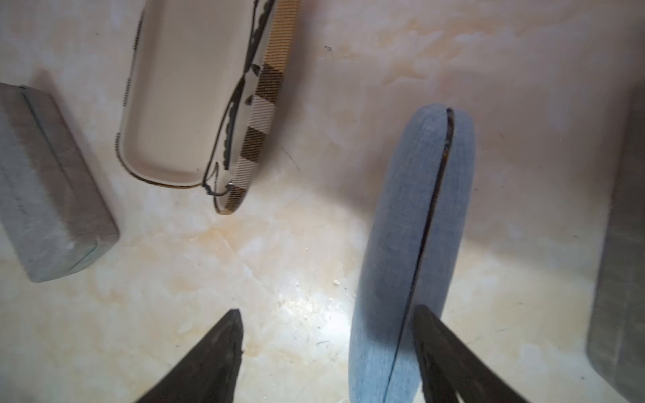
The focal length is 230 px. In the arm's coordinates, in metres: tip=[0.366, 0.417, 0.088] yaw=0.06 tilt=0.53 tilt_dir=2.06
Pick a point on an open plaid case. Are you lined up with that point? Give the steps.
Open plaid case: at (195, 104)
Spot straight below the gripper: (348, 274)
Gap right in the image ≈ -0.113 m
Gap up in the image ≈ 0.117 m
Image right, in the arm's axes = (cos(yaw), sin(yaw)) = (cos(0.06), sin(0.06)) = (0.998, 0.060)
Image up, in the arm's axes = (-sin(yaw), cos(yaw)) = (-0.060, 0.998)
Move = gap right * image right + gap up * image up = -0.113 * (0.998, 0.060) + 0.117 * (-0.060, 0.998) = (-0.120, 0.110) m
Target = tip + move = (0.366, 0.417) + (-0.120, 0.110) = (0.246, 0.527) m
Length of the move = sqrt((-0.120)^2 + 0.110^2) = 0.163 m
Lined up (within 0.02 m)? 0.163 >= 0.02, so no
